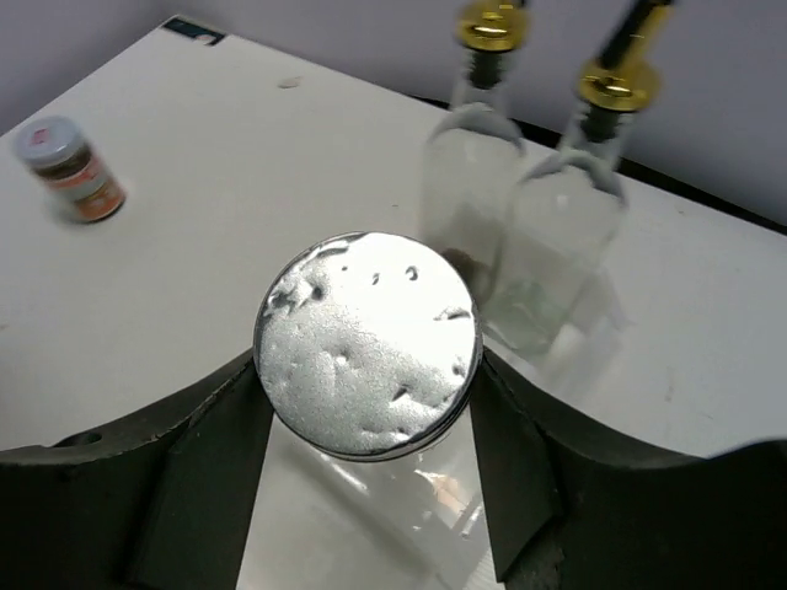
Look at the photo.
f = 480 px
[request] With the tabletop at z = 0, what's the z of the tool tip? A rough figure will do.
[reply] 0.26 meters
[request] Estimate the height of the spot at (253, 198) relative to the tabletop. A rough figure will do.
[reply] 0.00 meters
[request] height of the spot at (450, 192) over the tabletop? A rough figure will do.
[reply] 0.17 meters
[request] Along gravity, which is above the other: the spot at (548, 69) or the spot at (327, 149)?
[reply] The spot at (548, 69)
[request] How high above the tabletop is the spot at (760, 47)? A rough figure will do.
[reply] 0.15 meters
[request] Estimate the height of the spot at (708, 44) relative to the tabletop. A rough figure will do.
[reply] 0.14 meters
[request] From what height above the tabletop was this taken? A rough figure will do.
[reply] 0.40 meters
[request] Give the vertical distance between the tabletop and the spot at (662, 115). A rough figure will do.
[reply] 0.05 meters
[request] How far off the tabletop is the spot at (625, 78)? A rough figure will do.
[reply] 0.27 meters
